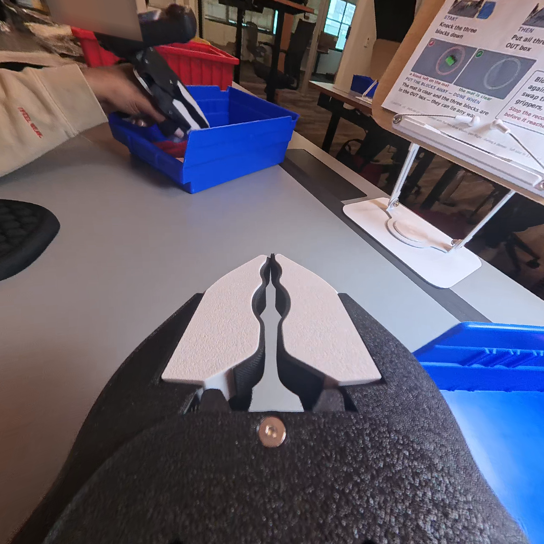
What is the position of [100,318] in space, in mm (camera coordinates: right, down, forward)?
(-164, 44, 218)

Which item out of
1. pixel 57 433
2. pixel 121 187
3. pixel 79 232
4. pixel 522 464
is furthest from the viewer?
pixel 121 187

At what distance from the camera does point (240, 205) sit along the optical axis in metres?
0.394

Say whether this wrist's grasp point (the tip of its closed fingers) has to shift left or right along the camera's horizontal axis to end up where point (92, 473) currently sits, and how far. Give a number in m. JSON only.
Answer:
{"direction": "left", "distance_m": 0.037}

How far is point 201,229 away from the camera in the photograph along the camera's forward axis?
0.332 m

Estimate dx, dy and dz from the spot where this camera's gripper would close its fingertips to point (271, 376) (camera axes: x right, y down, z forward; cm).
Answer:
(-0.1, 10.5, 6.6)

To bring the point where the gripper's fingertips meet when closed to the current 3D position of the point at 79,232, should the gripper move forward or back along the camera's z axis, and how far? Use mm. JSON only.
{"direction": "forward", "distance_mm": 142}

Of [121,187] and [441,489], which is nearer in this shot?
[441,489]

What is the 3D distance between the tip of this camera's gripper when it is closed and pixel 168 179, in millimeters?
359

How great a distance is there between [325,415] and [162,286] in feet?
0.801

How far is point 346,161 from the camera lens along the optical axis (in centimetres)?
202.8

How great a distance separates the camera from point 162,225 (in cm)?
32.2

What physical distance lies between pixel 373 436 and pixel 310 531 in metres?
0.020

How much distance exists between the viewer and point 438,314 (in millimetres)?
303

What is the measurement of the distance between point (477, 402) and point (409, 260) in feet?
0.674

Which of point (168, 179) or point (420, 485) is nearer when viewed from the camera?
point (420, 485)

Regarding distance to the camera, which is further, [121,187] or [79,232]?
[121,187]

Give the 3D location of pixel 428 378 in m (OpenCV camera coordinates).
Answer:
(0.044, 0.030, 0.064)

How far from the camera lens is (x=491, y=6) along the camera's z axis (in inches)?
10.33

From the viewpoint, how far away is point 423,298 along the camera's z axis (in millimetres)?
319

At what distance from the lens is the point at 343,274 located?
321 mm

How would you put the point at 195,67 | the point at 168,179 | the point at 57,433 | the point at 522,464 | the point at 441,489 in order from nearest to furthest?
the point at 441,489, the point at 57,433, the point at 522,464, the point at 168,179, the point at 195,67

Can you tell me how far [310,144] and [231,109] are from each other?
9.76 inches

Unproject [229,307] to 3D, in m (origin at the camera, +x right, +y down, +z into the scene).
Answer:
(-0.016, 0.014, 0.089)

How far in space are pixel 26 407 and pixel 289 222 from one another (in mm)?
352

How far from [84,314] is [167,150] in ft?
1.241

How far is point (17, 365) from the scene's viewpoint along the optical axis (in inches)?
7.11
